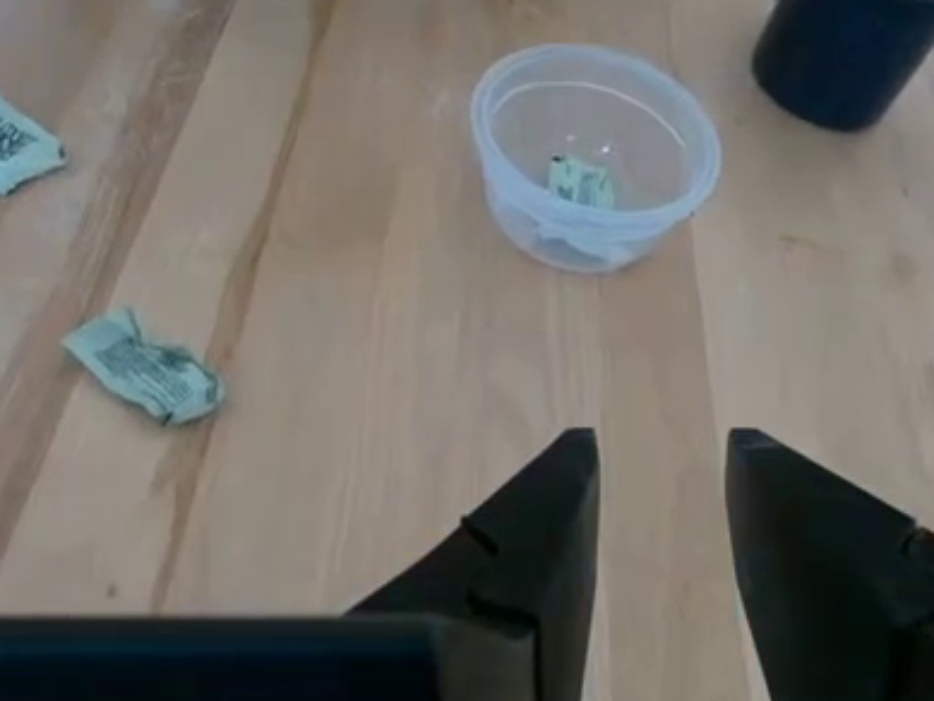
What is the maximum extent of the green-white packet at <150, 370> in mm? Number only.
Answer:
54
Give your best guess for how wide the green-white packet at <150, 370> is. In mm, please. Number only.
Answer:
22
